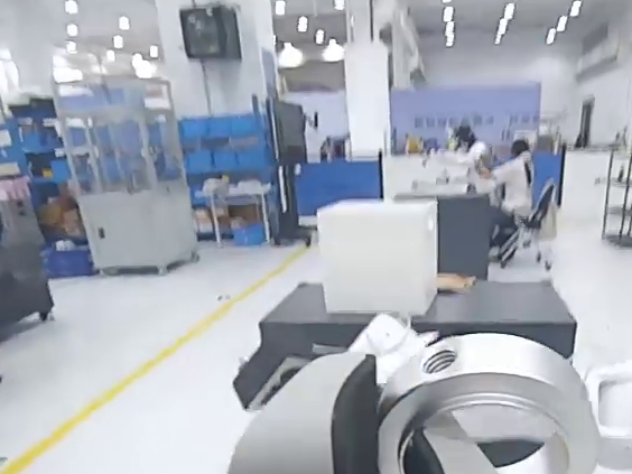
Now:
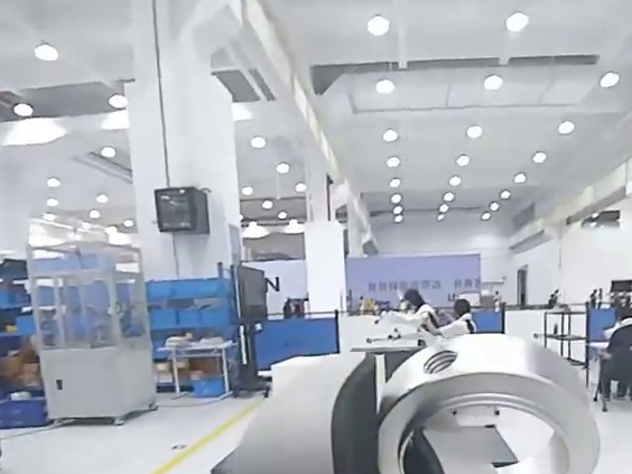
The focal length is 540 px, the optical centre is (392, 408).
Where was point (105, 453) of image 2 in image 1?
[152, 304]
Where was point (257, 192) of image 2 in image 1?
[291, 7]
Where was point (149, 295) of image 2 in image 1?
[182, 136]
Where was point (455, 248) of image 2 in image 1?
[513, 75]
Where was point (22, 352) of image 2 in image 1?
[61, 199]
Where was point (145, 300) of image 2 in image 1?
[178, 142]
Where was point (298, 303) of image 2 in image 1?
[338, 142]
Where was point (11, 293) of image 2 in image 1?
[42, 135]
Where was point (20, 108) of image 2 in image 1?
out of view
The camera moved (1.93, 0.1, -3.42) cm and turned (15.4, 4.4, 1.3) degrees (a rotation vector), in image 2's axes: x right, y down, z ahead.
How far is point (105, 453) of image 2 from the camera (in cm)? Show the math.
Match in image 1: (152, 304)
Lens distortion: small
With the camera's turn undone = (152, 304) rotated by (-15.4, -4.4, -1.3) degrees = (103, 455)
Disparity in x = 103 - 105 = -2 px, too small to triangulate
Depth by eye ≈ 479.0 cm
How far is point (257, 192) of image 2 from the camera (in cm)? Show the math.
Match in image 1: (291, 7)
Lens distortion: too large to triangulate
Depth by eye ≈ 782.6 cm
